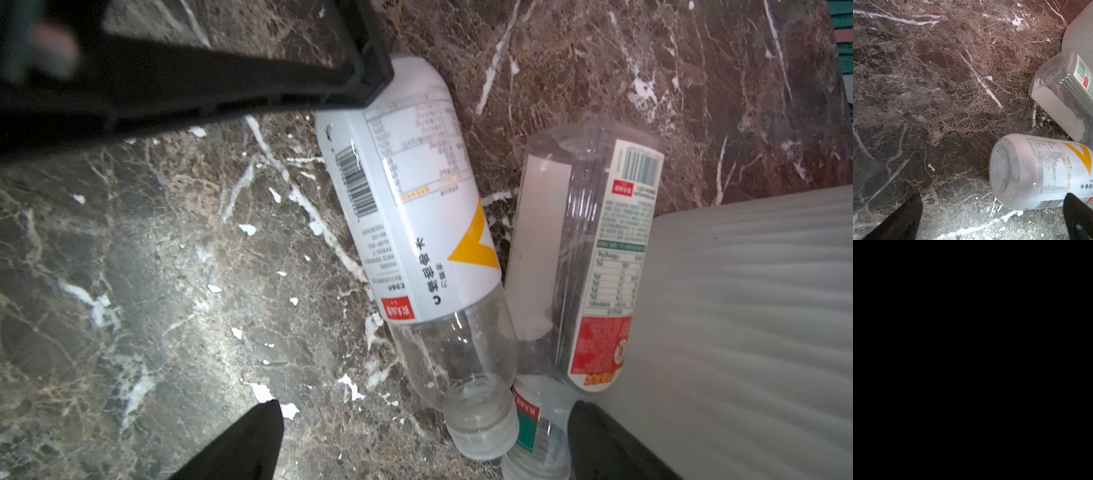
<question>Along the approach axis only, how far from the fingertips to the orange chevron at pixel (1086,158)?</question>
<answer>52 millimetres</answer>
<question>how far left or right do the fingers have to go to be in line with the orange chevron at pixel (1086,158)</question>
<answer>98 millimetres right</answer>
